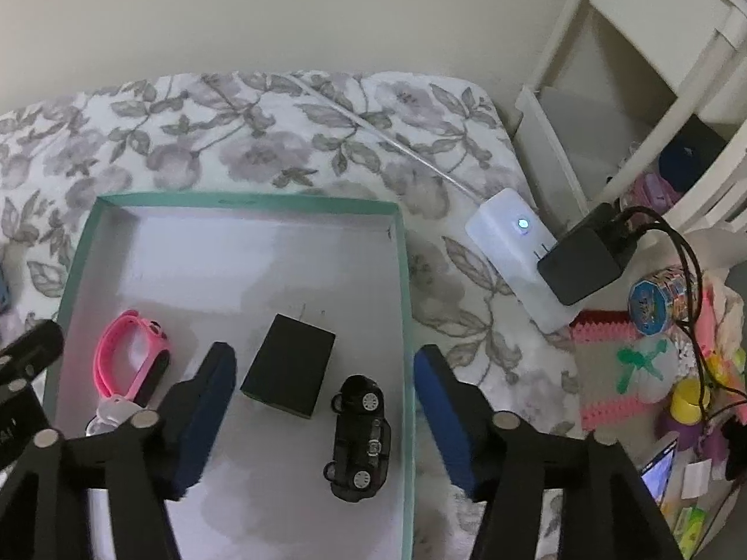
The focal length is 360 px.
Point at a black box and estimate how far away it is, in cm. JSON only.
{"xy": [287, 372], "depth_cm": 19.1}
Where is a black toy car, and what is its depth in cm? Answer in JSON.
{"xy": [359, 466], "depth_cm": 16.5}
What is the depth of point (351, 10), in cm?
31.5
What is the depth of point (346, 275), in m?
0.251
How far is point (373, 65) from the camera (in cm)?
36.8
